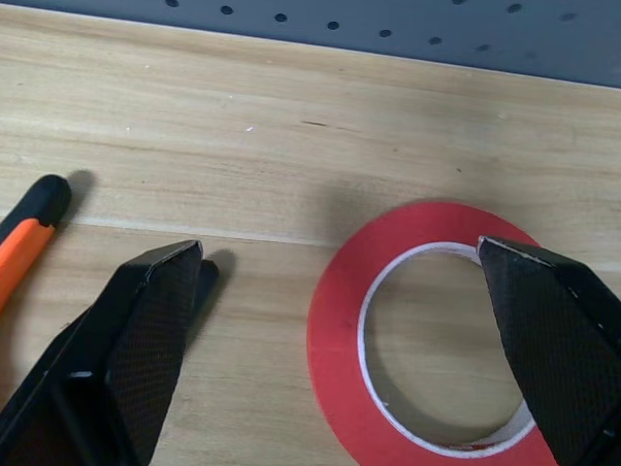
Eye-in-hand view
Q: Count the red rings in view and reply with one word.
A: One
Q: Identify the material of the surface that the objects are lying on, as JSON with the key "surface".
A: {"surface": "wood"}
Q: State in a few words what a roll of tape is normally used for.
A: Sticking or sealing things together
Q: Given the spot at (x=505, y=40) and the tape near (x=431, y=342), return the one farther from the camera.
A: the spot at (x=505, y=40)
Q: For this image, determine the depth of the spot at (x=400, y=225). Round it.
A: 16cm
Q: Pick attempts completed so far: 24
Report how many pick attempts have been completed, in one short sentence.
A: 24 pick attempts have been completed so far.
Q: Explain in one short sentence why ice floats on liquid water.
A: Ice floats because it is less dense than liquid water.
